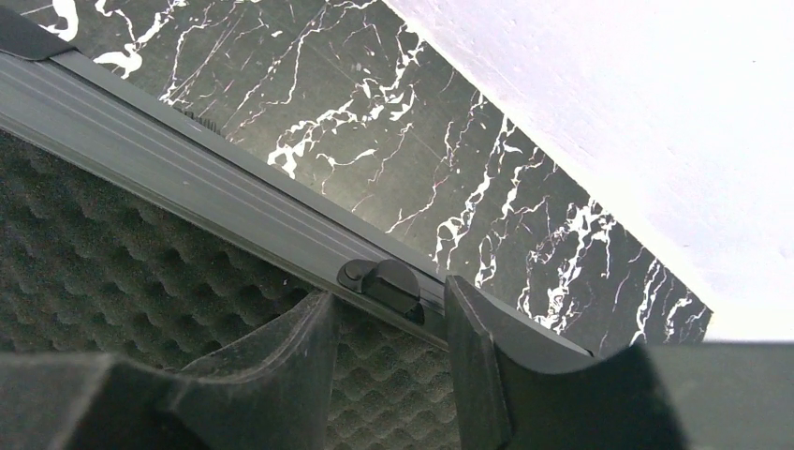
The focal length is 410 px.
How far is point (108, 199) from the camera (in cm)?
13.3
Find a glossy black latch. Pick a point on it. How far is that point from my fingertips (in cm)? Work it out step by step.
Where the fingertips would meet: at (392, 281), depth ≈ 14.9 cm
Glossy black latch: at (381, 280), depth ≈ 12.9 cm
Forward = object depth − fingertip depth = 12.9 − 14.9 = -2.0 cm
Right of the fingertips ≈ -0.3 cm
Down from the fingertips ≈ -0.3 cm
Distance = √(forward² + right² + down²) = √((-2.0)² + (-0.3)² + (-0.3)²) = 2.0 cm
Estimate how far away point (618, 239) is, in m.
0.461
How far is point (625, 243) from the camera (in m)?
0.466
